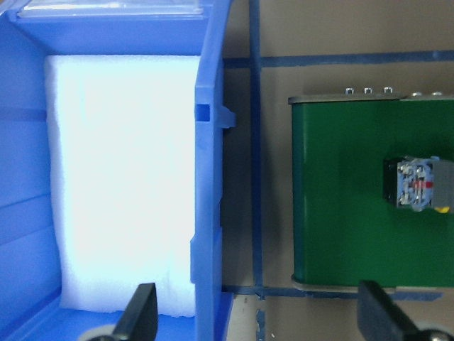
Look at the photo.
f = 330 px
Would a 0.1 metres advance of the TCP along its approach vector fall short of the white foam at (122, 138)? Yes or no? yes
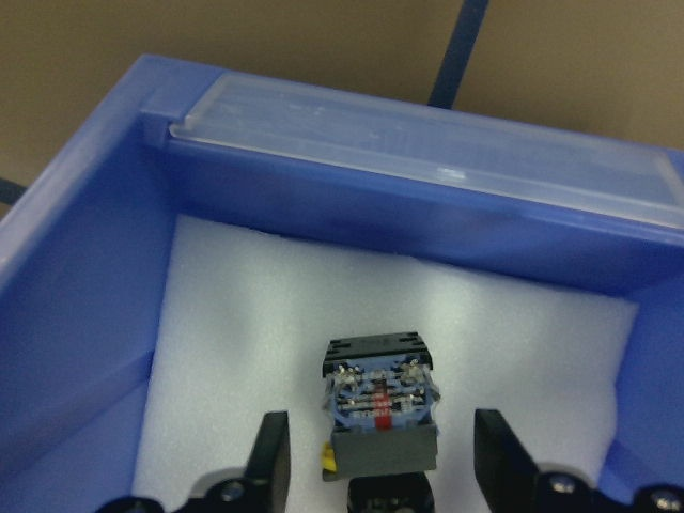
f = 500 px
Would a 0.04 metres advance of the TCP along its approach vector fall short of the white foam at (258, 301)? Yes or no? no
